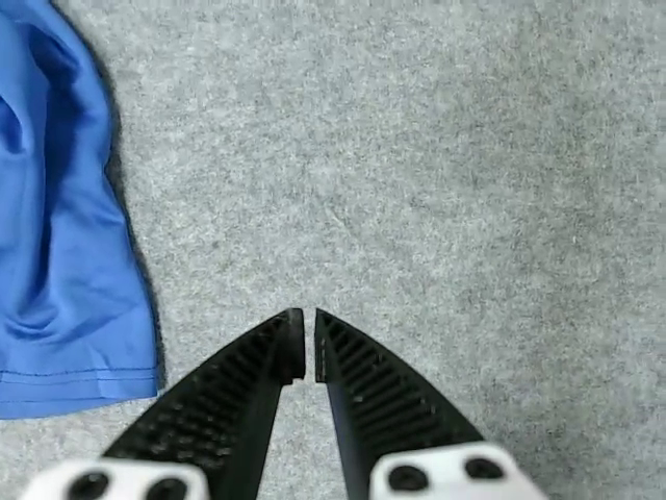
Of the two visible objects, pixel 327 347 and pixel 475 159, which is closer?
pixel 327 347

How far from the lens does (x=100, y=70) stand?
28.8 centimetres

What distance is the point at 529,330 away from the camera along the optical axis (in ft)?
0.882

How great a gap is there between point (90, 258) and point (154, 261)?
0.036 meters

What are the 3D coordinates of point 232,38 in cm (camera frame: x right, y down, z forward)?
(-5.2, -12.3, 28.5)

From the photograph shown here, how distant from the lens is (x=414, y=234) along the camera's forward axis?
0.897ft

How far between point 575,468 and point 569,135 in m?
0.186

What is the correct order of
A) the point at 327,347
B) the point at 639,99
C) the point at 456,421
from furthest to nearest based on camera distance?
1. the point at 639,99
2. the point at 327,347
3. the point at 456,421

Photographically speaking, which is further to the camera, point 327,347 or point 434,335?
point 434,335

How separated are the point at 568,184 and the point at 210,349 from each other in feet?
0.750

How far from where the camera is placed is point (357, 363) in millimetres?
109

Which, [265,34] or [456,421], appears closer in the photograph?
[456,421]

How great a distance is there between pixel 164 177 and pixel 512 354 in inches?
9.11

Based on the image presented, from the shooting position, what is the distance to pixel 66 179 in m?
0.277

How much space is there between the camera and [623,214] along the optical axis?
0.858 feet

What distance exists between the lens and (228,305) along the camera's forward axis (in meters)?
0.291

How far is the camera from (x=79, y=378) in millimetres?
292

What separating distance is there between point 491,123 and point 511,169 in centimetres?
2.8

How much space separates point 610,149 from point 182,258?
0.254 meters

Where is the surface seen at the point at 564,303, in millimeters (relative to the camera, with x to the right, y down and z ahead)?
(137, 33, 266)

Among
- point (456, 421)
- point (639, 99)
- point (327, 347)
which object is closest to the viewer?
point (456, 421)

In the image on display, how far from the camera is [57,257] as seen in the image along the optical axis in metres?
0.281

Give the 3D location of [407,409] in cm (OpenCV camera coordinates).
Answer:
(1.7, 3.2, 9.2)
